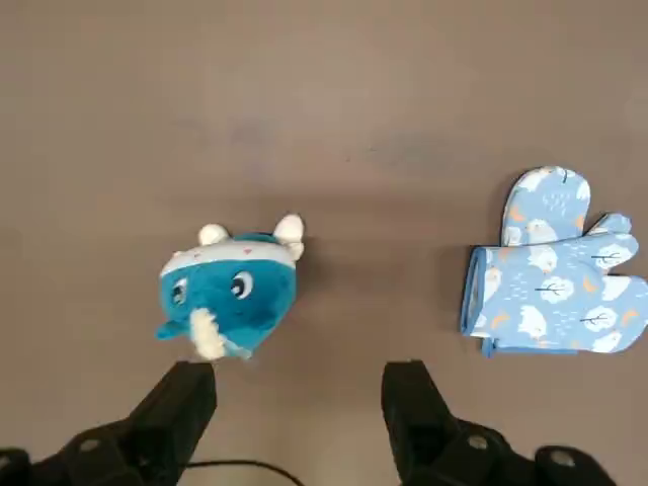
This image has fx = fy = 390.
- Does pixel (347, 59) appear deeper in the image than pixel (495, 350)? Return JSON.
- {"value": false}
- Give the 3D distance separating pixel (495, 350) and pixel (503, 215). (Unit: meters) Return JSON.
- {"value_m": 0.200}
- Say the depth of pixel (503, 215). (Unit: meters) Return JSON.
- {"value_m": 0.520}
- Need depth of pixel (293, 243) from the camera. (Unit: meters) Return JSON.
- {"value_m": 0.493}
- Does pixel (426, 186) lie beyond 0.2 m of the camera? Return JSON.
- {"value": true}
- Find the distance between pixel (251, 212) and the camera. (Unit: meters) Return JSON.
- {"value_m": 0.519}
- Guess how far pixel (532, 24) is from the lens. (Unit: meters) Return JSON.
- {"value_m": 0.463}
